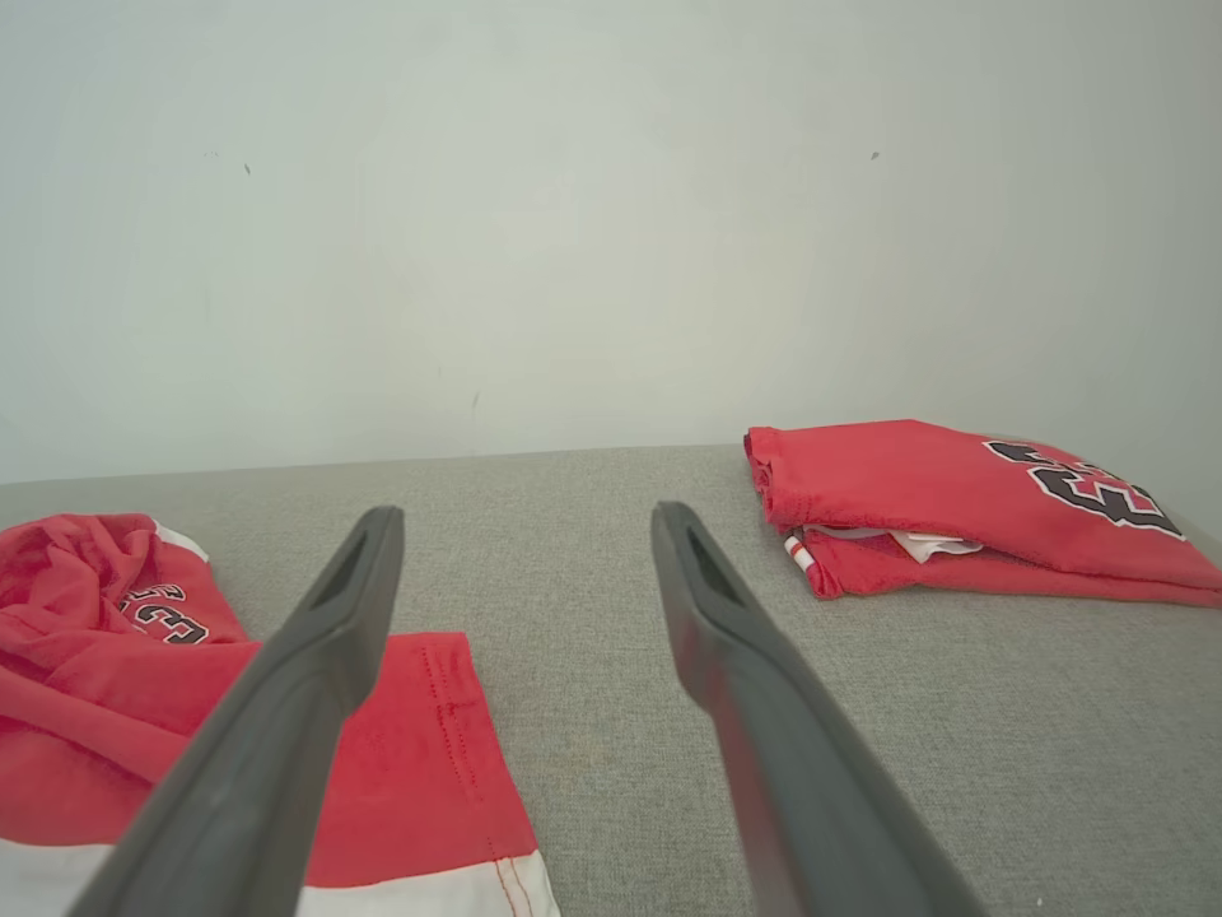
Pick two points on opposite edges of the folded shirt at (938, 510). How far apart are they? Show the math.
True size ≈ 21.7 cm
Edge pixels: (762, 507), (1166, 516)
Size in the image = √((1166 - 762)² + (516 - 507)²) = 404 px
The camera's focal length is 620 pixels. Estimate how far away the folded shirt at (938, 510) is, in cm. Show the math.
Depth = focal length · true size / size in the image = 620 · 21.7 / 404 = 33.3 cm
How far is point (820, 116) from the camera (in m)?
0.526
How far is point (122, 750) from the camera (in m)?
0.202
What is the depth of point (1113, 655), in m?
0.259
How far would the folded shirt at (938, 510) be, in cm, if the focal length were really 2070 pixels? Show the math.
Depth = focal length · true size / size in the image = 2070 · 21.7 / 404 = 111.2 cm
